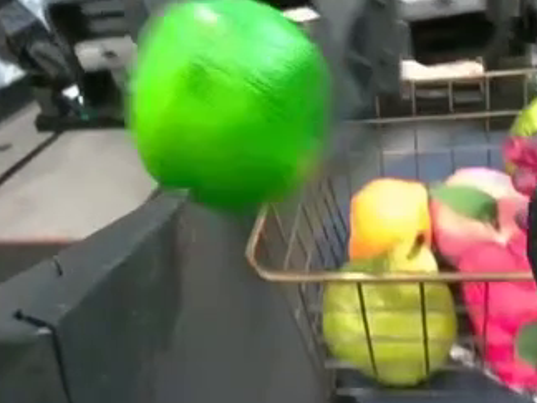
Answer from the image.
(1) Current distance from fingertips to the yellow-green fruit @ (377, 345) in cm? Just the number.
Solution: 21.1
